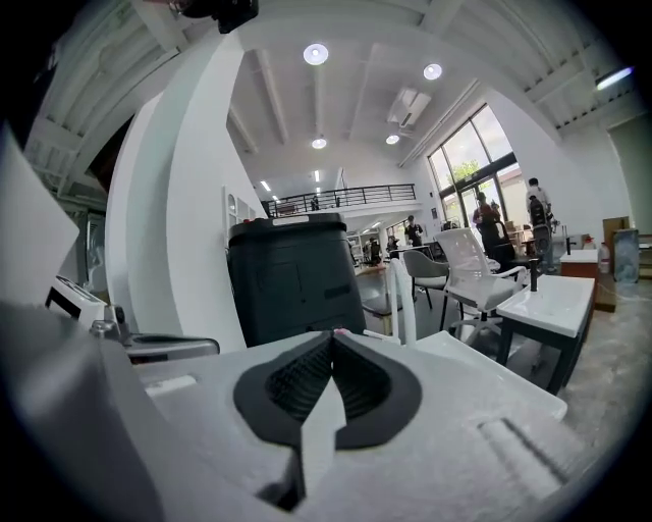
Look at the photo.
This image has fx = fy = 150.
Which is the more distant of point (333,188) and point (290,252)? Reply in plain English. Point (333,188) is the farther one.
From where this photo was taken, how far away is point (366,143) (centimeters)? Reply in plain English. That's 546 centimeters.
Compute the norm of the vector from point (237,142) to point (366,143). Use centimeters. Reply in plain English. Approximately 514 centimeters.
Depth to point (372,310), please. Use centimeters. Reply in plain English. Estimated at 108 centimeters.
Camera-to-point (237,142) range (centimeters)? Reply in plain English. About 460 centimeters from the camera.
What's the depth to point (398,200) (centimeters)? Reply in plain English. Roughly 601 centimeters.
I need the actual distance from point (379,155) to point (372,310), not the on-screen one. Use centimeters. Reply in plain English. Close to 689 centimeters.
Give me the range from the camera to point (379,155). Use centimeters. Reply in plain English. Depth: 569 centimeters.
